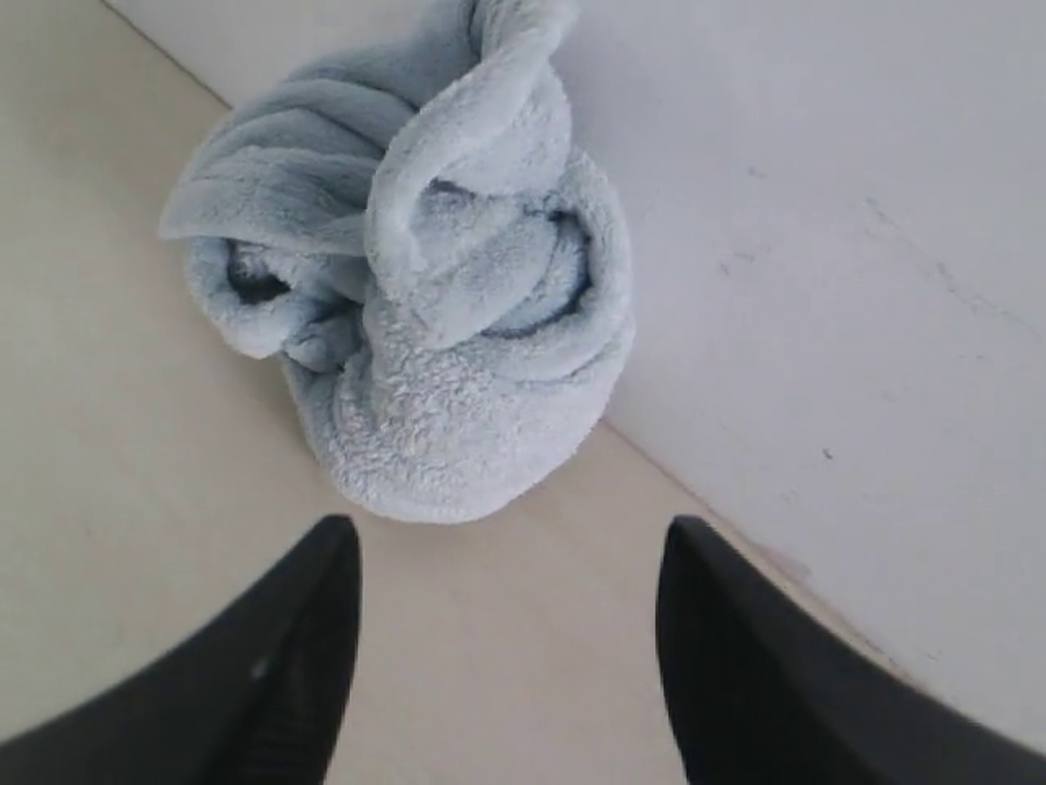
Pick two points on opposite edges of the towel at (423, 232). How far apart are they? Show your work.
Real size ≈ 16.2 cm
Edges: (334, 54), (545, 476)
Size in pixels = √((545 - 334)² + (476 - 54)²) = 472 px
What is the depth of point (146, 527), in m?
0.29
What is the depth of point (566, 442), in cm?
26.3
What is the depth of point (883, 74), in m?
0.21
